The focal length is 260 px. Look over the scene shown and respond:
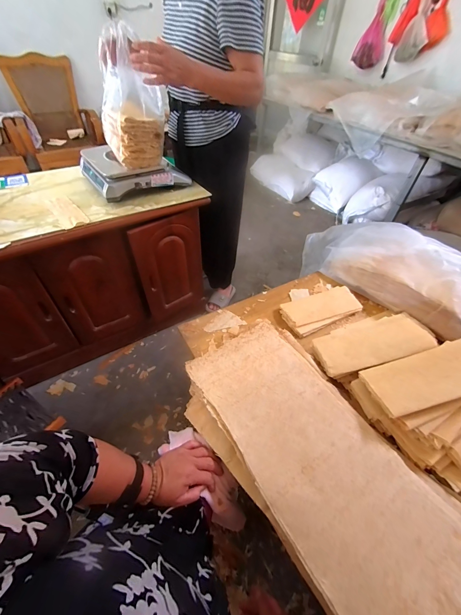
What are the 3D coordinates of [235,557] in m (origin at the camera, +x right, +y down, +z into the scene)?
(0.016, 0.782, 0.827)

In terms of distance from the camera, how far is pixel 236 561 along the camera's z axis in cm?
82.1

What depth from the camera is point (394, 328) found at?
702 mm

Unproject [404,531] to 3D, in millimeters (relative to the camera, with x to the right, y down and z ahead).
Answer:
(308, 395, 466)

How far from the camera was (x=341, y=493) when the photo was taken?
19.70 inches

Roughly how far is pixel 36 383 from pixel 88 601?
1.270 m

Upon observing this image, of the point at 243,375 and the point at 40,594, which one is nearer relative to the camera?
the point at 40,594

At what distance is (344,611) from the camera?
400 mm

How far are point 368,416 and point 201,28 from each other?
46.84 inches

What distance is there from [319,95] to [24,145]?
94.76 inches

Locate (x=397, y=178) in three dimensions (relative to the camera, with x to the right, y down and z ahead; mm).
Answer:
(1206, -930, 1911)

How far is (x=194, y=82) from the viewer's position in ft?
2.612

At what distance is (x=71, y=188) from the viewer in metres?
1.057

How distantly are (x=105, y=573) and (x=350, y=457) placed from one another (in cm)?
47.8

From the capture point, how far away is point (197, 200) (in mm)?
1043

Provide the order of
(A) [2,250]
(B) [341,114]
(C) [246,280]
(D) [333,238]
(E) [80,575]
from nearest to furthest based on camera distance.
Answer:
(E) [80,575] < (A) [2,250] < (D) [333,238] < (C) [246,280] < (B) [341,114]

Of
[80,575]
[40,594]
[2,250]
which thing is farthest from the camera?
[2,250]

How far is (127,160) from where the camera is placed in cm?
89.9

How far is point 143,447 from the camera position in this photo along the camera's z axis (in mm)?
1021

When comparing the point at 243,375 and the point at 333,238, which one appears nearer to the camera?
the point at 243,375

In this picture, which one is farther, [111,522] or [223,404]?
[223,404]

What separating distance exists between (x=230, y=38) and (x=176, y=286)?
2.919ft

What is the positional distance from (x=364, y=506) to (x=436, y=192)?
2541 mm
